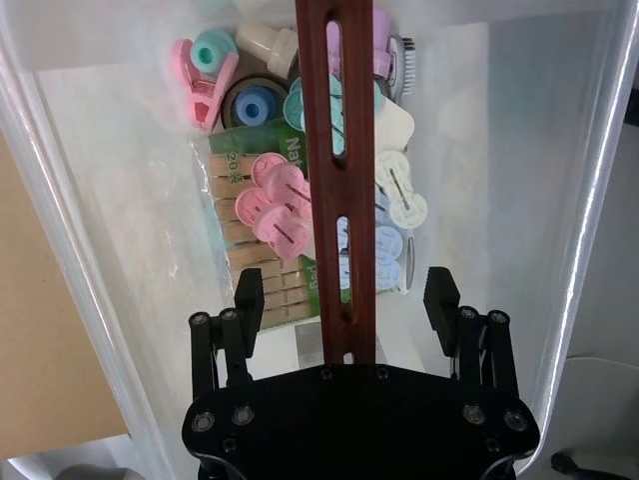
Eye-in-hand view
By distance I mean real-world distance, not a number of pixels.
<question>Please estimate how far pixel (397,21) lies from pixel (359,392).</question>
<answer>Somewhere around 214 millimetres.</answer>
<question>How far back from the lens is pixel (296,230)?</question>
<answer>Depth: 238 millimetres.</answer>
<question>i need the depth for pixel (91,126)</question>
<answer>Estimated at 265 millimetres.</answer>
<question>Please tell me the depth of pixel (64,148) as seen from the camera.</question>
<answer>The depth is 271 millimetres.</answer>
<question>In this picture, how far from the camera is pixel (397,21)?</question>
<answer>Around 232 millimetres.</answer>
